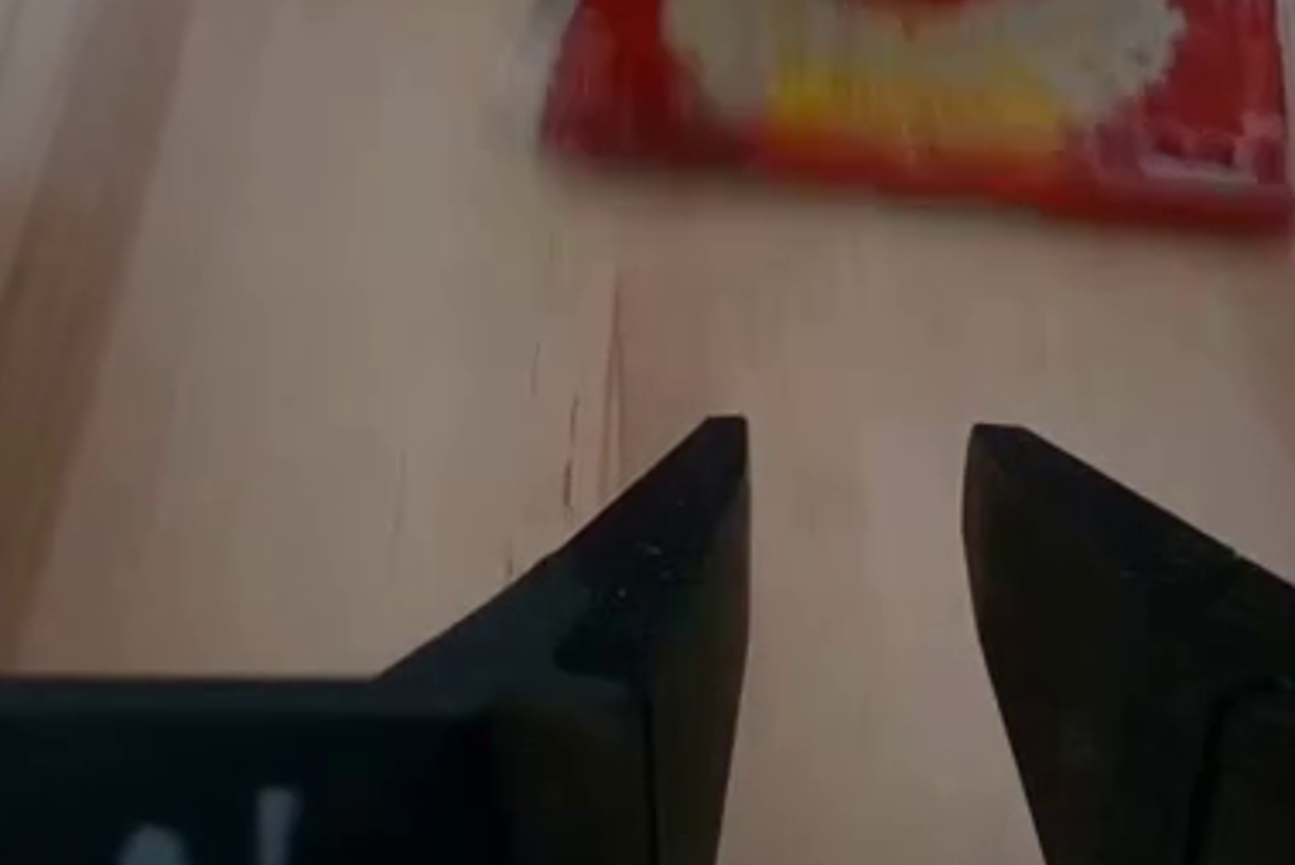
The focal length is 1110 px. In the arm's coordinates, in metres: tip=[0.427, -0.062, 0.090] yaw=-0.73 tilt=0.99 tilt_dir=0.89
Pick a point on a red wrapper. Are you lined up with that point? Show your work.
Red wrapper: pixel (914, 18)
Spot straight below the gripper: (881, 727)
Error right in the image ≈ 0.015 m
Error up in the image ≈ 0.150 m
Image right, in the arm's axes = (cos(yaw), sin(yaw)) = (cos(-0.73), sin(-0.73)) = (0.745, -0.667)
Image up, in the arm's axes = (-sin(yaw), cos(yaw)) = (0.667, 0.745)
Move = error right × image right + error up × image up = 0.015 × (0.745, -0.667) + 0.150 × (0.667, 0.745) = (0.111, 0.102) m
New position = tip + move = (0.427, -0.062) + (0.111, 0.102) = (0.538, 0.040) m
Length of the move = √(0.111² + 0.102²) = 0.151 m
Lined up (within 0.02 m)? 0.151 ≥ 0.02, so no
